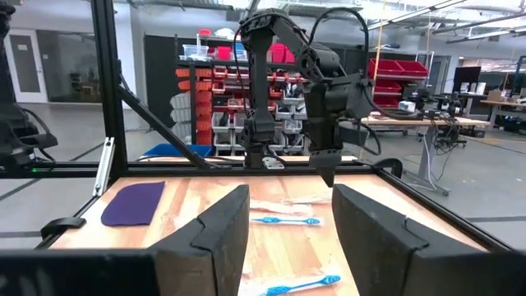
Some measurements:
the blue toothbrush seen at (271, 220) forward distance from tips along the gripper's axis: 34.0 cm
